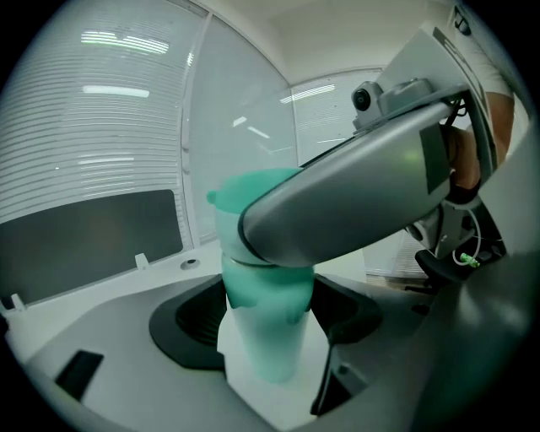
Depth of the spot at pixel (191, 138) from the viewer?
approximately 45.9 cm

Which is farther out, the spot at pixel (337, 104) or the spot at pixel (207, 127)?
the spot at pixel (337, 104)

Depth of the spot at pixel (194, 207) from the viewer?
approximately 50.4 cm

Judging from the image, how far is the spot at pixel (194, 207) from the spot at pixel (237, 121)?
approximately 56.0 cm

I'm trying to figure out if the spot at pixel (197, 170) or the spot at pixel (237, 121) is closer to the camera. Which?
the spot at pixel (197, 170)

